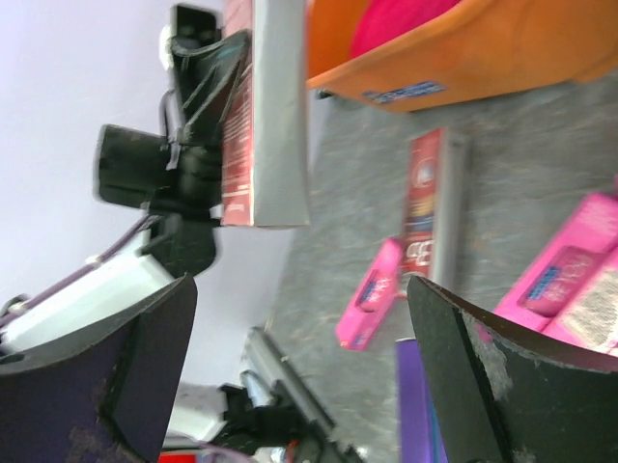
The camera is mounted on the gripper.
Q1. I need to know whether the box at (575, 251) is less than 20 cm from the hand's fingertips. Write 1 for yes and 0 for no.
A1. 0

